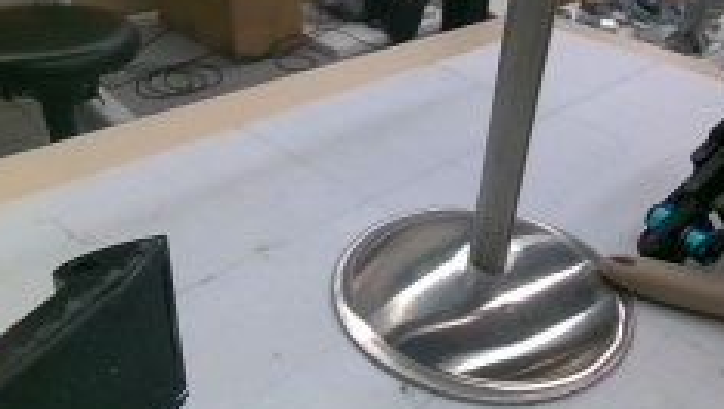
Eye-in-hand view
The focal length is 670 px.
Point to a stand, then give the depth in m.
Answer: (527, 57), 0.259 metres
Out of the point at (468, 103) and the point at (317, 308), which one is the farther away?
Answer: point at (468, 103)
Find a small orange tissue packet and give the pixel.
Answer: Not in view
